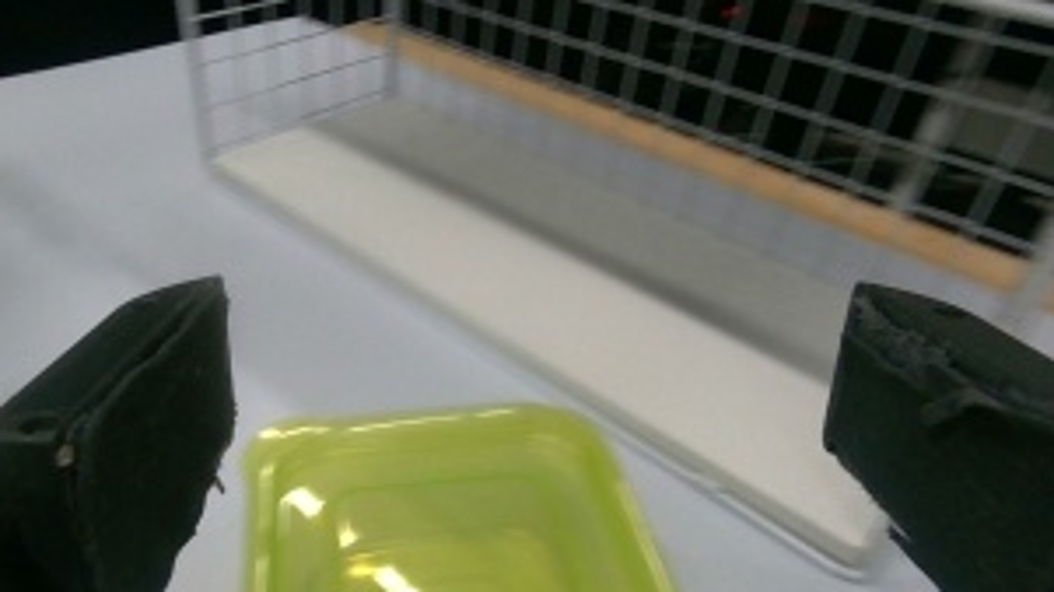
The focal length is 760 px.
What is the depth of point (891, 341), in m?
0.079
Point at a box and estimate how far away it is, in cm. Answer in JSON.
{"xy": [474, 555], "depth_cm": 25.8}
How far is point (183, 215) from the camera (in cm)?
42.9
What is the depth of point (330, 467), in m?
0.281
